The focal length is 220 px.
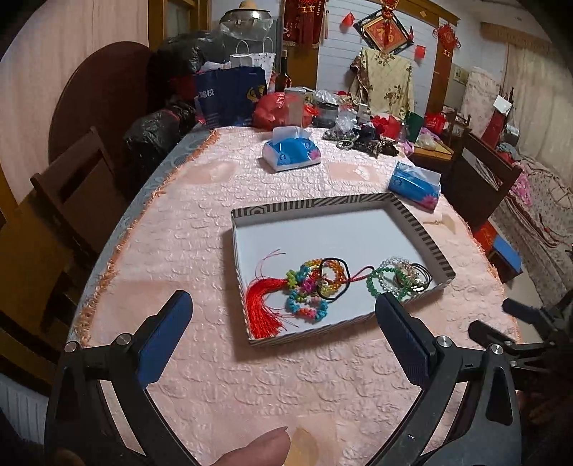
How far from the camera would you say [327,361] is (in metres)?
0.231

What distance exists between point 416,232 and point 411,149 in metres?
1.727

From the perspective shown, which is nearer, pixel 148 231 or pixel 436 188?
pixel 148 231

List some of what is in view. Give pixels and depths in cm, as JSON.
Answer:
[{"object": "striped tray", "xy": [312, 207], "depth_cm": 40.9}]

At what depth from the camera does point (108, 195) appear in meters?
0.670

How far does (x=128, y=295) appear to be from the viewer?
276 mm

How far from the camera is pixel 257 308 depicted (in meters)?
0.277

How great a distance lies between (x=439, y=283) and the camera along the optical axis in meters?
0.301

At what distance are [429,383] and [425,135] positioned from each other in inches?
93.74

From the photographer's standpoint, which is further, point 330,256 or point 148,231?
point 148,231

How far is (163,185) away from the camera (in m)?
0.488

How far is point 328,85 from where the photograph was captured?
2.315 metres

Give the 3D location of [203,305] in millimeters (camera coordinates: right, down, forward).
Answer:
(-110, 97, 280)

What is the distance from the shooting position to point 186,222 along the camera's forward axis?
0.395 meters

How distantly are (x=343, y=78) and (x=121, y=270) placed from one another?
9.888 ft

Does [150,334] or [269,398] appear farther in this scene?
[269,398]

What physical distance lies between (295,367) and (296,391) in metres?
0.031

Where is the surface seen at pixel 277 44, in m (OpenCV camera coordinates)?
(-0.049, -1.664, 1.401)
